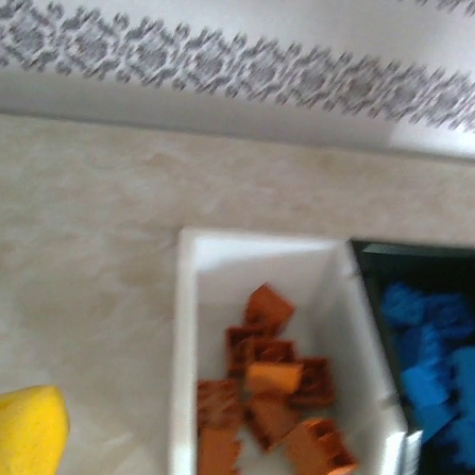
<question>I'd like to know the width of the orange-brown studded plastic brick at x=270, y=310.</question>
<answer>3.3 centimetres</answer>
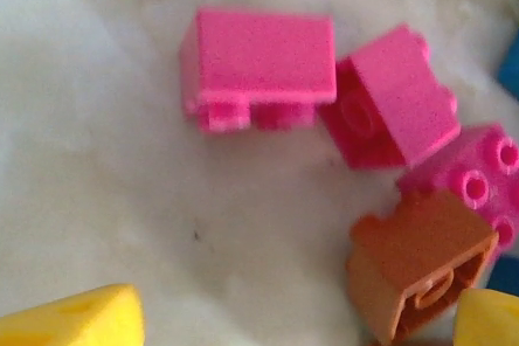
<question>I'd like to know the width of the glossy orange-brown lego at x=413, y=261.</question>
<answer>4.2 centimetres</answer>
